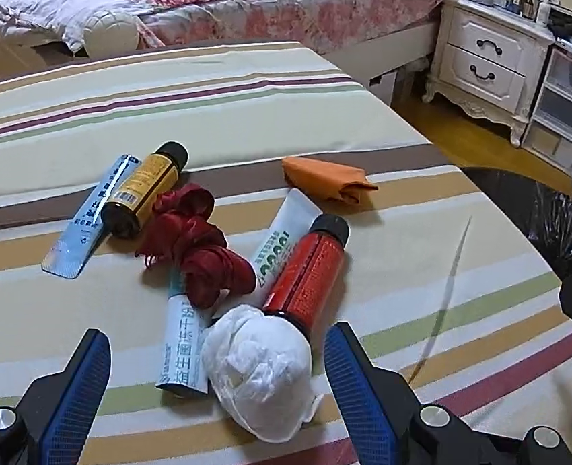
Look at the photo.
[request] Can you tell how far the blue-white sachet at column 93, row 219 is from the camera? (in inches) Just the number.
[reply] 8.1
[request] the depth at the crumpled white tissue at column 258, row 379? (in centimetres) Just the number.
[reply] 12.2
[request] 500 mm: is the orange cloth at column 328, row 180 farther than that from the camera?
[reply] no
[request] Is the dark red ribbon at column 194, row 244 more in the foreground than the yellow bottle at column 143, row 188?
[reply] yes
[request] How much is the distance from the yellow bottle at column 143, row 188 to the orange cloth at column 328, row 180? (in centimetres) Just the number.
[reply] 10.1
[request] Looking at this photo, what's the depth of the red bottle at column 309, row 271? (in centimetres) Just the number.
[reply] 17.5
